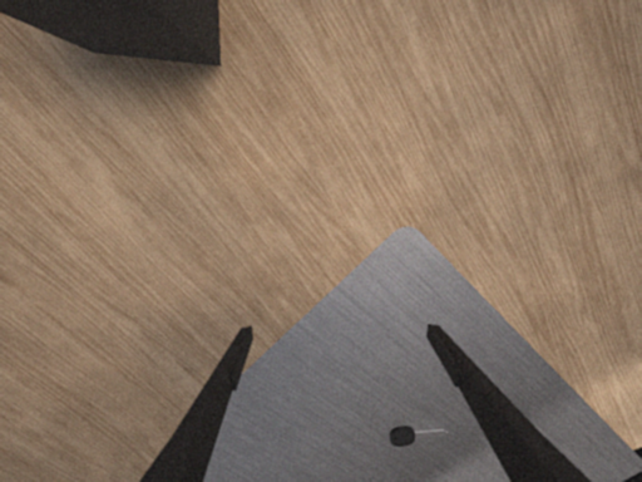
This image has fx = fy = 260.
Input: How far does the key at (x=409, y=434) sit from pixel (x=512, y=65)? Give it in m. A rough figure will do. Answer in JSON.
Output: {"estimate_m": 0.32}
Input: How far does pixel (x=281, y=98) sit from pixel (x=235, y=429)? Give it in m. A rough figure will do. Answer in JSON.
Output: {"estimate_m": 0.29}
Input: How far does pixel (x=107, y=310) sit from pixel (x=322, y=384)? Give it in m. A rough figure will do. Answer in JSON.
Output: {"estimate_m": 0.19}
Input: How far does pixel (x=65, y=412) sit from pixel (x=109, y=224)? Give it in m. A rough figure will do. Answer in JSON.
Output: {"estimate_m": 0.20}
